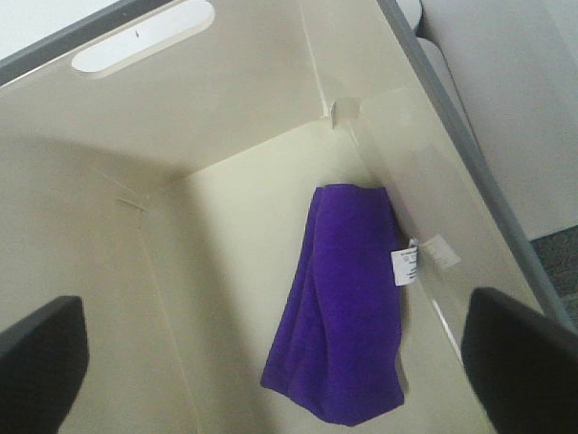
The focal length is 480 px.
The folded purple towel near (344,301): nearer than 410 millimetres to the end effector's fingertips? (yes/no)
Yes
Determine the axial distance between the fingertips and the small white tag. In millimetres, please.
213
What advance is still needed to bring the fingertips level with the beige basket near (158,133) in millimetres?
252
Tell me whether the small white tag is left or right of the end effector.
right
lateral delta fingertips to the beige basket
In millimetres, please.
79 to the left
